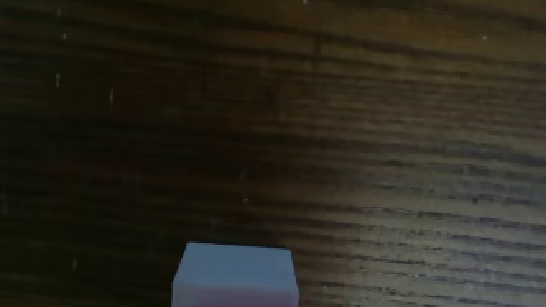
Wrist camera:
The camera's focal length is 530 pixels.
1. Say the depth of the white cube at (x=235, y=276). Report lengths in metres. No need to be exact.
0.11 metres.
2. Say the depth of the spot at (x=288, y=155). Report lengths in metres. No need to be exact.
0.13 metres.
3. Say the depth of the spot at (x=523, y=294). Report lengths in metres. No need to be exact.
0.14 metres.
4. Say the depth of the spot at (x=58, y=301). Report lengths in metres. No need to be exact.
0.13 metres.
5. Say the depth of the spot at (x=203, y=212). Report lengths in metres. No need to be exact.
0.13 metres.
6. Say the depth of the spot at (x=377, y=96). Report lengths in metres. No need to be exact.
0.13 metres.
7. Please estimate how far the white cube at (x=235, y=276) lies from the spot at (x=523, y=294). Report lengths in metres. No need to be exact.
0.08 metres.
